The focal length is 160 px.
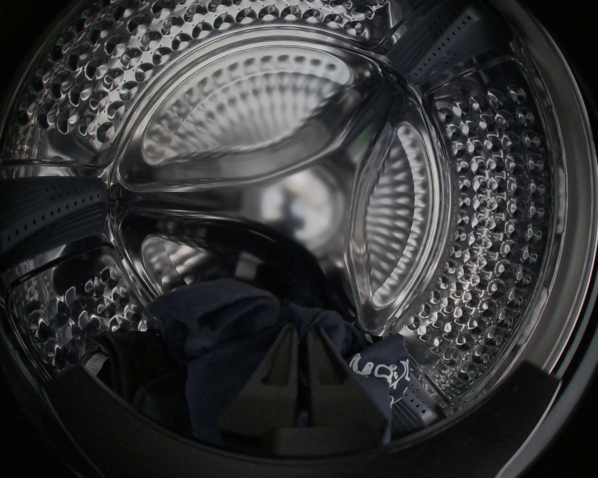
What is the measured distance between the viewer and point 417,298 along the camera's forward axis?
0.227m

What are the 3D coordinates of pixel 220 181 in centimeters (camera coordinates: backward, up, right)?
(-14.2, 5.6, -7.5)

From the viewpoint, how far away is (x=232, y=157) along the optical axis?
0.463 ft

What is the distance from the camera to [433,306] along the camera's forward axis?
198 millimetres

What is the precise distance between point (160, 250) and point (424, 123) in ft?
1.360

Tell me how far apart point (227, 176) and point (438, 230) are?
1.037 feet

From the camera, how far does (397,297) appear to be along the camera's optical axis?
0.244 metres

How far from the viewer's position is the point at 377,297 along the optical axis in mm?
236

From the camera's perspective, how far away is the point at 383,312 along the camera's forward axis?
0.782 ft

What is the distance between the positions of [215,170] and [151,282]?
16.1 centimetres

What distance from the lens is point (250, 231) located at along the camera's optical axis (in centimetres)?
15.8

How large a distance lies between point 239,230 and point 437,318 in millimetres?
304

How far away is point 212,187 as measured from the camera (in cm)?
14.3

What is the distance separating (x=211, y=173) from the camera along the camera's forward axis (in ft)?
0.460

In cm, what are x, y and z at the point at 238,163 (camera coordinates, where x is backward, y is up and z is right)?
(-14.2, 7.2, -5.8)

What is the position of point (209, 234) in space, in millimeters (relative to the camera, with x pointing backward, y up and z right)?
(-156, 4, -93)

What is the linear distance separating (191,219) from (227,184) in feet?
0.181
